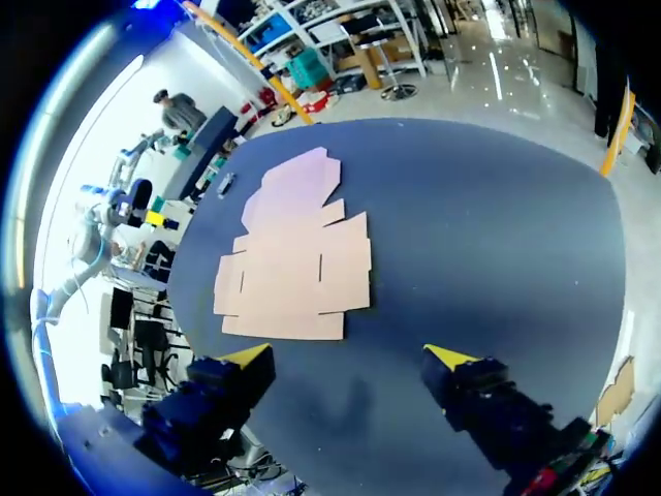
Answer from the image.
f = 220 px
est. distance the box @ (294,257) to the point at (467,283) = 26.8 cm.
est. distance the point at (284,245) to the point at (334,178) = 15.6 cm.
est. distance the point at (399,172) to the point at (203,369) = 35.6 cm.
est. distance the point at (303,144) to the point at (482,211) = 44.9 cm.
